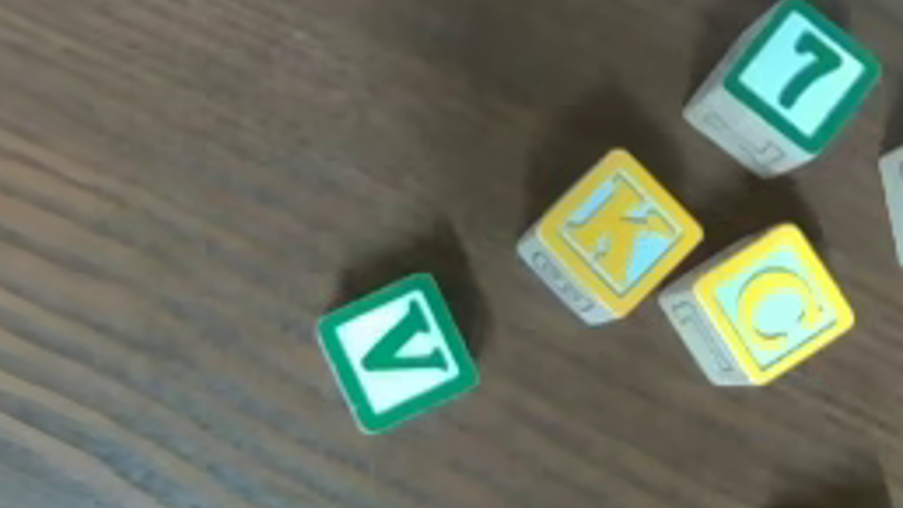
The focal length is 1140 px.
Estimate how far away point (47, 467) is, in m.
0.298
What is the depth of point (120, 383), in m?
0.299
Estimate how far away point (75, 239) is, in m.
0.301
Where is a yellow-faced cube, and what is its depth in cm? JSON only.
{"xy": [757, 310], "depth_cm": 27.0}
